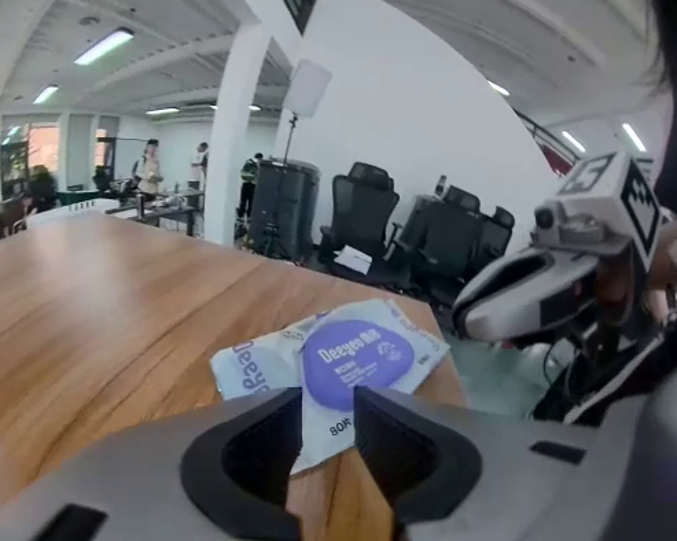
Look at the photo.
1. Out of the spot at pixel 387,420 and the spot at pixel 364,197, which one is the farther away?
the spot at pixel 364,197
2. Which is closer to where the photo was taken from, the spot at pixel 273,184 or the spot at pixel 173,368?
the spot at pixel 173,368
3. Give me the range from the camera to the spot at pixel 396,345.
about 182 mm
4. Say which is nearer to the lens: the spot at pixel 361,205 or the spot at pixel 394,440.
the spot at pixel 394,440
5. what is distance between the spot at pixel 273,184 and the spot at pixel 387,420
about 2025 mm
